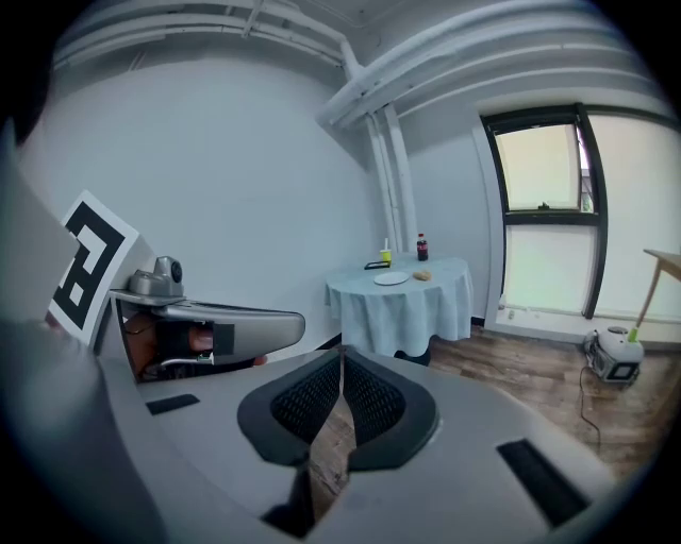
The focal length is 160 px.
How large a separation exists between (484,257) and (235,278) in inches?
67.36

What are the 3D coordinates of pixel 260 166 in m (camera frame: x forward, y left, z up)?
(0.866, 0.533, 0.696)

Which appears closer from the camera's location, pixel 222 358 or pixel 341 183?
pixel 222 358

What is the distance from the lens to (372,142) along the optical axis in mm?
1132

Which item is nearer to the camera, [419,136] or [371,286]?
[371,286]

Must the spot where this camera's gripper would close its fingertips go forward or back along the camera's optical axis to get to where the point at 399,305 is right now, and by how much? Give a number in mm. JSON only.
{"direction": "forward", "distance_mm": 460}

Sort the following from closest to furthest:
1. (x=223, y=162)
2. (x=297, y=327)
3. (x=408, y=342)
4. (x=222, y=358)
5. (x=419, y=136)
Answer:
(x=222, y=358) → (x=297, y=327) → (x=408, y=342) → (x=223, y=162) → (x=419, y=136)

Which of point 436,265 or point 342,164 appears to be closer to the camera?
point 436,265

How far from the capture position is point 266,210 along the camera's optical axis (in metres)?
0.932

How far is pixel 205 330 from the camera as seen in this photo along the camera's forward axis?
0.074 m

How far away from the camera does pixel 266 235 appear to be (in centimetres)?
94.8

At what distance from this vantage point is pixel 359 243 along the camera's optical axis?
1.491 metres

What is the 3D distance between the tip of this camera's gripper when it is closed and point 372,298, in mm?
503

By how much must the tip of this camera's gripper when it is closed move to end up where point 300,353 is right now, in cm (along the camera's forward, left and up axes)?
(103.6, 31.3, -56.7)

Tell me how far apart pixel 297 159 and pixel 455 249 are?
140.6cm

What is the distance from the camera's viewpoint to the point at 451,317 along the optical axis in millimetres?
552

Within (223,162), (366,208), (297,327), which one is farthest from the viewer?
(366,208)

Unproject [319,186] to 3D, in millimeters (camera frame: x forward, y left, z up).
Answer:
(1172, 177, 684)

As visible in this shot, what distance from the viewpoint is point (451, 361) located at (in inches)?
35.79

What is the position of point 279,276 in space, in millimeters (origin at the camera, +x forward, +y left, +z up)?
(1021, 416, -25)

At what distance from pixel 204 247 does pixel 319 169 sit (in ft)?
3.283

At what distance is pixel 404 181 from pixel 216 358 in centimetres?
136.5

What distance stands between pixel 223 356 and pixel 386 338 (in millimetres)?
625

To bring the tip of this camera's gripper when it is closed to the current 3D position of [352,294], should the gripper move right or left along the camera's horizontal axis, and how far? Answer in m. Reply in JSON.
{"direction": "right", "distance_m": 0.050}

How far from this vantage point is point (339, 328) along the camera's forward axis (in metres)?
1.389

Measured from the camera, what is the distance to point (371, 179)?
1465mm

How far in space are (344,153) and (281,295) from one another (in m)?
1.375
